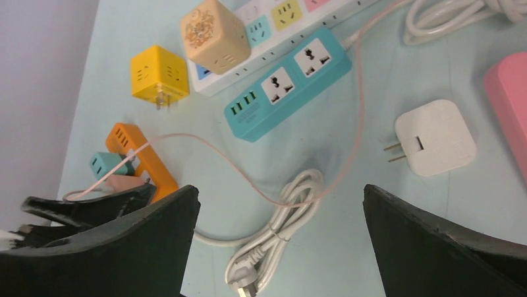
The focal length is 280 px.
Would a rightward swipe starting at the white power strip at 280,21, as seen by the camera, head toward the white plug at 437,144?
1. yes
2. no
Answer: 1
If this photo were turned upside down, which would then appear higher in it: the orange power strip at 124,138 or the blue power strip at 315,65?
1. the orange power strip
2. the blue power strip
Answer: 1
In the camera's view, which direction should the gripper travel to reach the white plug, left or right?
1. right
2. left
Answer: 1
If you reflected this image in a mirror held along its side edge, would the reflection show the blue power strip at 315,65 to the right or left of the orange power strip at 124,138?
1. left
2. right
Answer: 1
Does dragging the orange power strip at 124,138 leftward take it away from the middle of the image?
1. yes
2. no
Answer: 1
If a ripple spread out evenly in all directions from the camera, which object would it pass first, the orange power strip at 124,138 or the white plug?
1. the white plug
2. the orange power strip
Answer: 1
